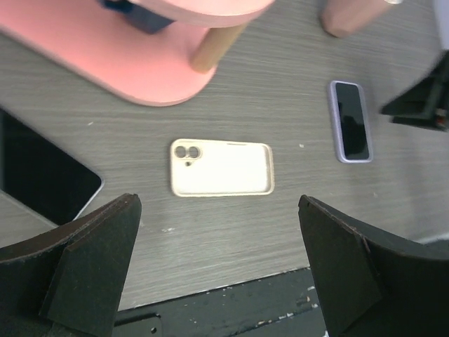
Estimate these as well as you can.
Q: is the gripper right of the case at 231,170
Options: Yes | No
A: No
Q: Say whether the dark tablet-like slab at 42,176 is left of the gripper.
Options: No | Yes
A: Yes
Q: What is the remaining forward travel for the fingers to reach the dark tablet-like slab at 42,176?
Options: 9.9 cm | 4.8 cm
A: 9.9 cm
Q: Ignoring left-right and up-down, how far ahead of the fingers along the gripper's pointing direction is the case at 231,170?
Options: 16.5 cm | 24.2 cm | 11.3 cm | 7.7 cm
A: 16.5 cm
